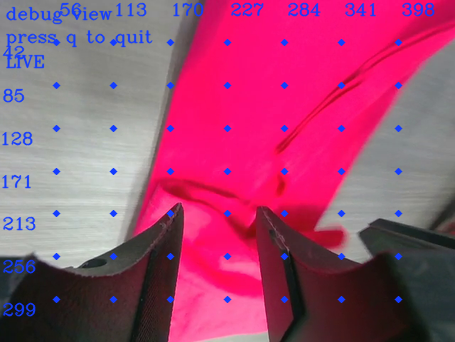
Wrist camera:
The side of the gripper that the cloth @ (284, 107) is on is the right.
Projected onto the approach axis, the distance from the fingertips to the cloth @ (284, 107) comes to 11.1cm.
